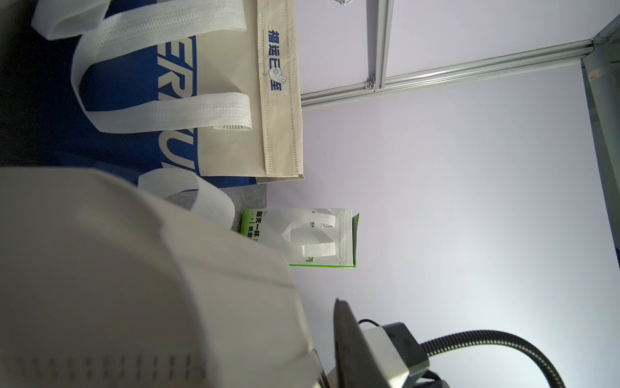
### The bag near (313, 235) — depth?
about 47.0 cm

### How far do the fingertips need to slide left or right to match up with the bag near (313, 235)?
right 0.2 cm

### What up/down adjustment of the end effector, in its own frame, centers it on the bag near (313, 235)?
down 20.3 cm

